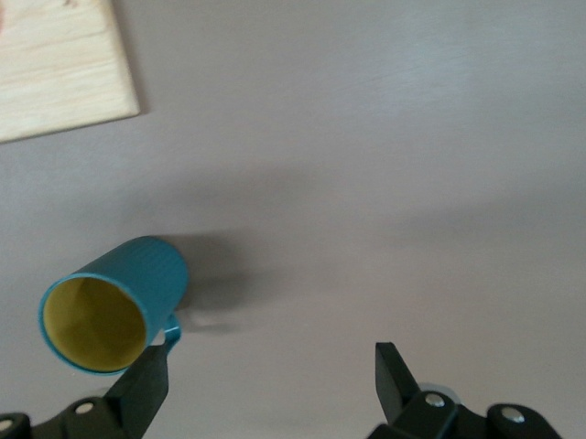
In the direction the gripper is pointing, how far off is the cutting board at x=66, y=80? 14 cm.
remaining end effector advance to the cup at x=103, y=313? 14 cm.
How far sideways must you move the gripper to be aligned with the cup at x=103, y=313? Left by 15 cm.
